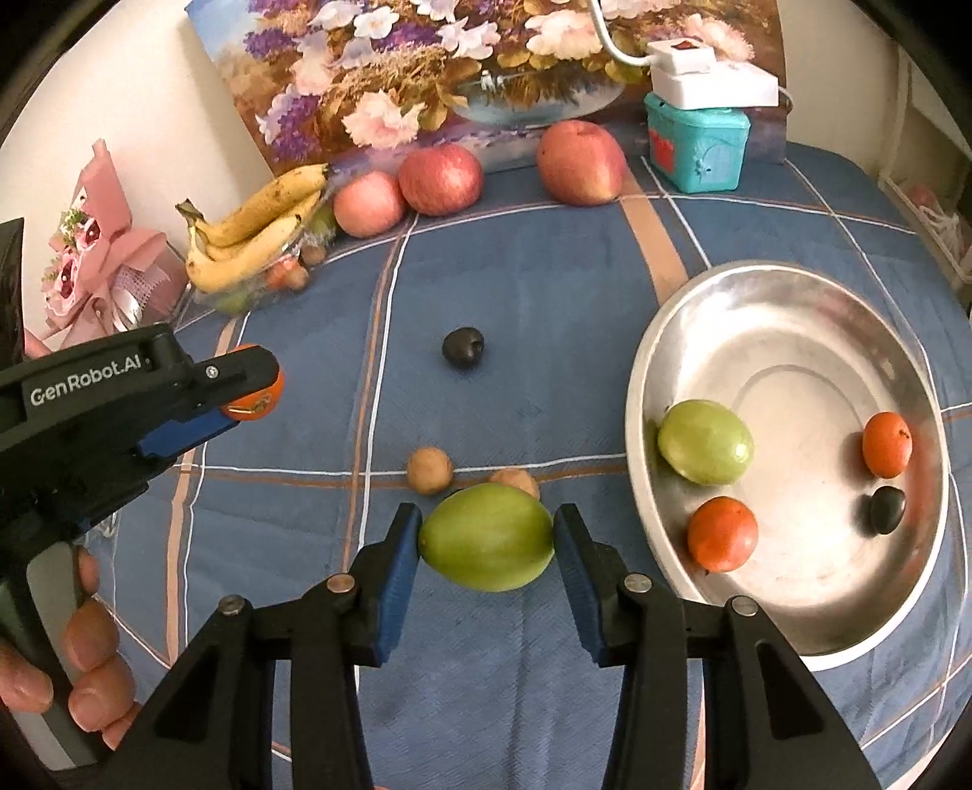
Input: Between saying the teal box near x=696, y=145 is on the photo's right and saying it is on the photo's left, which is accurate, the first or the second?
Output: The first.
Input: Zoomed in at the bottom of this image and scrolling up, which of the green fruit near x=487, y=537 or the dark plum comes into view first?
Output: The green fruit.
Input: Comparing closeness to the camera, which of these claims is a mistake: the green fruit near x=487, y=537 is nearer or the dark plum is nearer?
Output: The dark plum is nearer.
